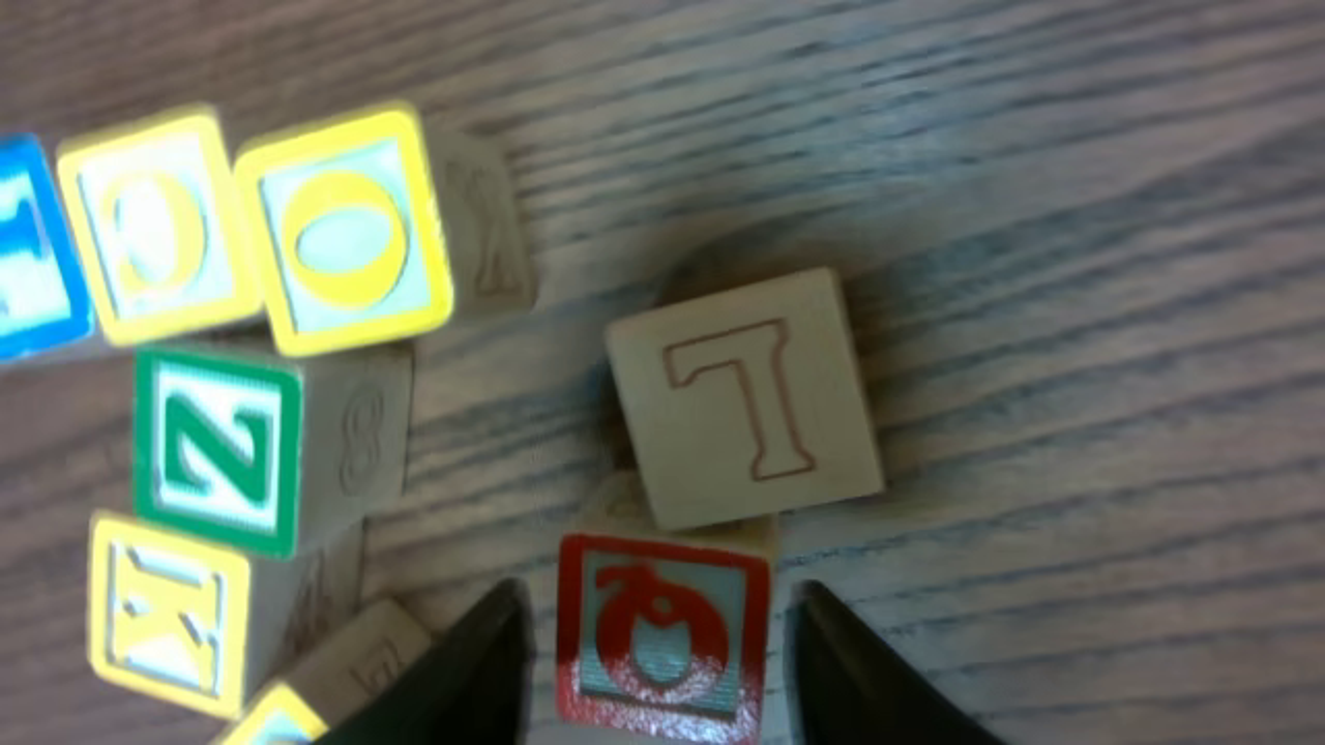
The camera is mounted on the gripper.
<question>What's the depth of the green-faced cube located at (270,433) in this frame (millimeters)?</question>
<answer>Maybe 100 millimeters.</answer>
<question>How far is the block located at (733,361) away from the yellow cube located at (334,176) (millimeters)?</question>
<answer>~60 millimeters</answer>
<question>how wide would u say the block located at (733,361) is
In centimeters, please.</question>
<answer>3.0 centimeters</answer>
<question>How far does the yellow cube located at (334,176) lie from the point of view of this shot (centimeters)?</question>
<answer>About 9.1 centimeters from the camera.</answer>
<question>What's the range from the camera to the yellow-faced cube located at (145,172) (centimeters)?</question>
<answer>The camera is 9.8 centimeters from the yellow-faced cube located at (145,172).</answer>
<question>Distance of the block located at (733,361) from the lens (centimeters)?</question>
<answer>It's about 8.5 centimeters away.</answer>
